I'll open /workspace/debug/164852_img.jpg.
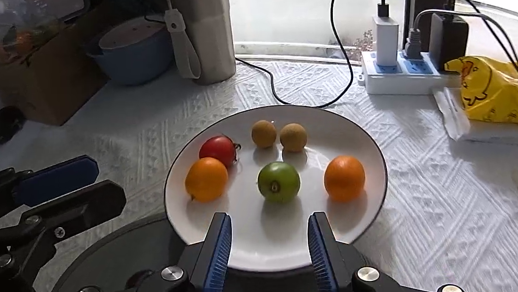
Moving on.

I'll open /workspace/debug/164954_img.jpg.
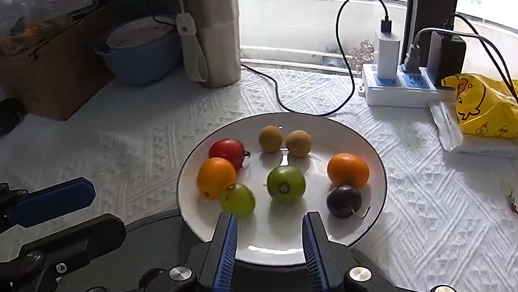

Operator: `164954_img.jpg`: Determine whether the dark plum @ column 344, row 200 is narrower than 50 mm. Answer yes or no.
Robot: Yes.
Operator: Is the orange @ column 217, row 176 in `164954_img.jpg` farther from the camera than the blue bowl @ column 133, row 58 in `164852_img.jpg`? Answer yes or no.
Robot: No.
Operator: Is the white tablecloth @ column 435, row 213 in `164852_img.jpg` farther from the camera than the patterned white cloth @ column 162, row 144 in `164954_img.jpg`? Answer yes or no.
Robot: No.
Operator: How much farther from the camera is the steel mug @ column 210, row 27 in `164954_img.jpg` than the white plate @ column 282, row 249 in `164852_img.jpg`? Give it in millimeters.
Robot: 150 mm.
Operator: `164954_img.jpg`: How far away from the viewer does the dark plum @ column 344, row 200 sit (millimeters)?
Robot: 212 mm.
